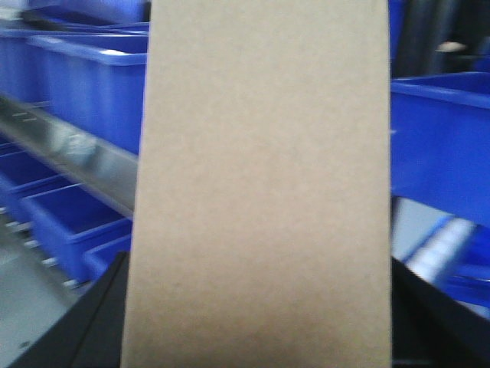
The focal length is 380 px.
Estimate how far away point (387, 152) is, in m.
0.08
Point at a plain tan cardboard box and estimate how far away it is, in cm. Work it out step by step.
Pixel: (261, 254)
Edge pixels: (138, 184), (388, 184)
Size in the image = 388 − 138 = 250 px
Physical size ≈ 5.1 cm
Distance = focal length × physical size ÷ size in the image = 380 × 5.1 ÷ 250 = 7.8 cm
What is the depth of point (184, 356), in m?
0.07
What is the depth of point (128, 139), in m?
0.62
